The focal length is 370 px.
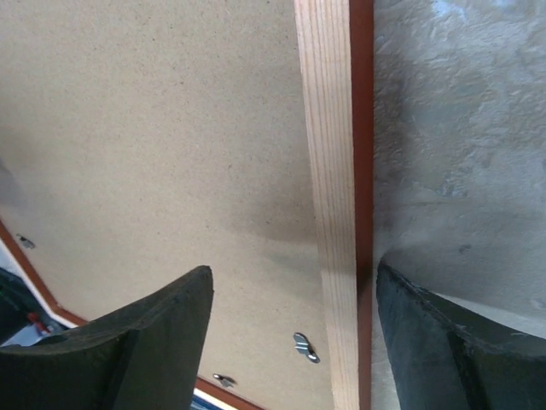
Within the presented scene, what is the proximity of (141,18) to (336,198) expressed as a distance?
96 millimetres

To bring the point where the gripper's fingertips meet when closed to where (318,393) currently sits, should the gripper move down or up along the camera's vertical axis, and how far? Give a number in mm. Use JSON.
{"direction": "down", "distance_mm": 84}

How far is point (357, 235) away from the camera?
0.415 ft

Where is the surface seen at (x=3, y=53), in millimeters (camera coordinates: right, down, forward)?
(-135, -76, 195)

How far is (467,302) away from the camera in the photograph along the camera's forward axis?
13.4cm

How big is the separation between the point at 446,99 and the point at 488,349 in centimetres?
6.8

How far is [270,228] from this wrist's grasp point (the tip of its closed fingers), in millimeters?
24

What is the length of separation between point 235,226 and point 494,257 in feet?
0.349

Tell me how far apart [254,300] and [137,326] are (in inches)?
4.65

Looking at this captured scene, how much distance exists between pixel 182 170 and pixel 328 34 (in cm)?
9.9

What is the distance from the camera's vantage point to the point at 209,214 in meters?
0.179

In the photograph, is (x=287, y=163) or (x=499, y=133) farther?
(x=287, y=163)

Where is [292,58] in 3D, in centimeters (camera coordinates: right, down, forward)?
(0.6, -4.5, 11.5)

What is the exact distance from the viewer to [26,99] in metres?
0.208

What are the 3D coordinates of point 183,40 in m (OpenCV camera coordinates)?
(-0.031, -0.058, 0.133)

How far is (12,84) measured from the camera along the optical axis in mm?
207

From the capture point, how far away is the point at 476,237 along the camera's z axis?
0.118 meters

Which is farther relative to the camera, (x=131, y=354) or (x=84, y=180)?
(x=84, y=180)

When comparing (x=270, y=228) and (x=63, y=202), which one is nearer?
(x=270, y=228)

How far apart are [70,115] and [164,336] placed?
0.146m

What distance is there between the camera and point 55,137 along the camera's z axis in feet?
0.701

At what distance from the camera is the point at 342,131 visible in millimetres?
108

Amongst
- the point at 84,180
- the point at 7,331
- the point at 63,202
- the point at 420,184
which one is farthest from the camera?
the point at 7,331

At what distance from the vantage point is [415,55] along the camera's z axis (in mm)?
99

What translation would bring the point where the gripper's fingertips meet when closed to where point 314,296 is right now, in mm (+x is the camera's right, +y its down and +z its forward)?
(11, 14, 23)

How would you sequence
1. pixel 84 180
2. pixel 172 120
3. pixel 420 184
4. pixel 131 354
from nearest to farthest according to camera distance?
1. pixel 131 354
2. pixel 420 184
3. pixel 172 120
4. pixel 84 180

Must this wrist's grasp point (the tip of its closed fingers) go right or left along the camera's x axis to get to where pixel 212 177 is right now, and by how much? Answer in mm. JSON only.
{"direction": "left", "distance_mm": 34}
